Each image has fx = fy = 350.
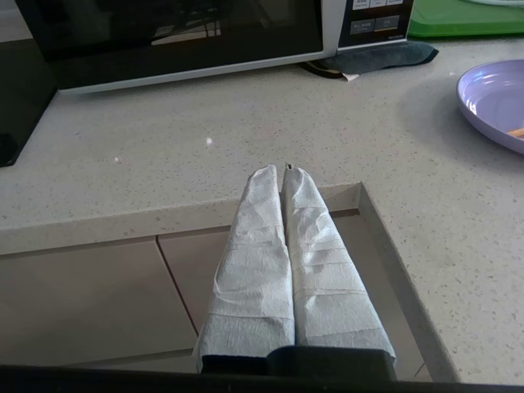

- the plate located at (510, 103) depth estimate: 404 millimeters
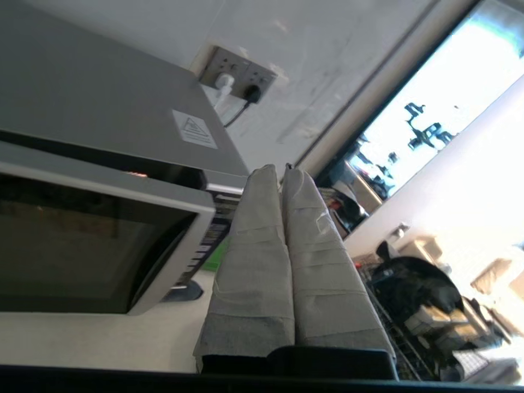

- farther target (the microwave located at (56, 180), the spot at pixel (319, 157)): the spot at pixel (319, 157)
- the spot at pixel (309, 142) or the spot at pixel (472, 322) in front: the spot at pixel (309, 142)
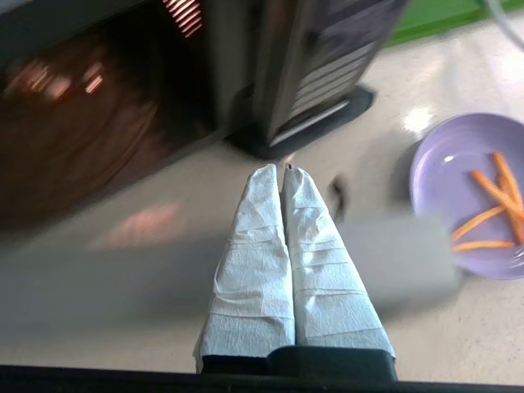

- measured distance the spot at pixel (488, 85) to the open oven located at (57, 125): 511 millimeters
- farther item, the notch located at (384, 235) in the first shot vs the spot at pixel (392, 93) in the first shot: the spot at pixel (392, 93) in the first shot
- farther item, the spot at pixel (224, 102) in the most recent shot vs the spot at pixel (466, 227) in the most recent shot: the spot at pixel (466, 227) in the most recent shot
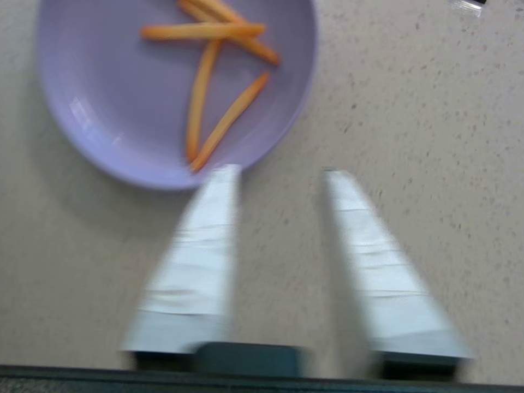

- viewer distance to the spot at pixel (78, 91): 255 millimeters
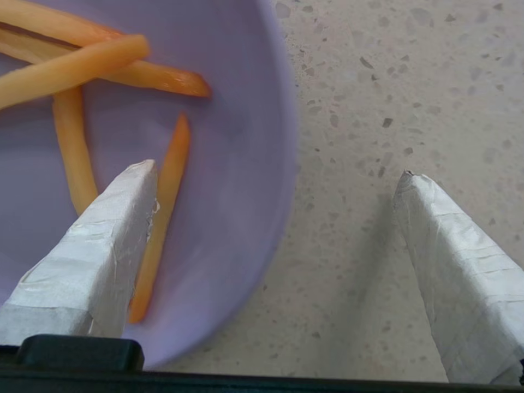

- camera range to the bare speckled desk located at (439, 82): 120 millimeters
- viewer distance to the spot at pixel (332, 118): 123 millimeters
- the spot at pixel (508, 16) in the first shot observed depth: 525 millimeters
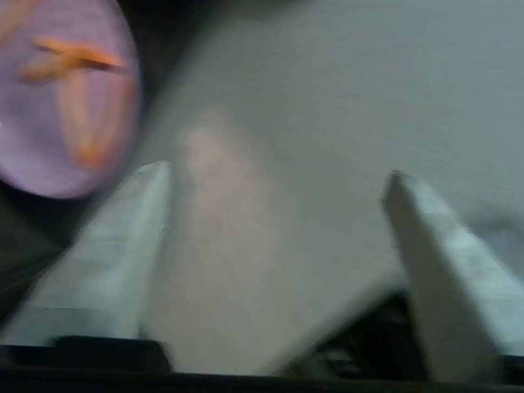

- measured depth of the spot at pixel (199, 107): 318 millimeters
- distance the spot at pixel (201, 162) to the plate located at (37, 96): 161 millimeters
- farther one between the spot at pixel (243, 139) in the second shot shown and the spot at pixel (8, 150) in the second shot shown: the spot at pixel (243, 139) in the second shot shown
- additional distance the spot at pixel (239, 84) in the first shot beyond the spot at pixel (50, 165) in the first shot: 86 millimeters
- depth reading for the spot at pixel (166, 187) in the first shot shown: 354 millimeters
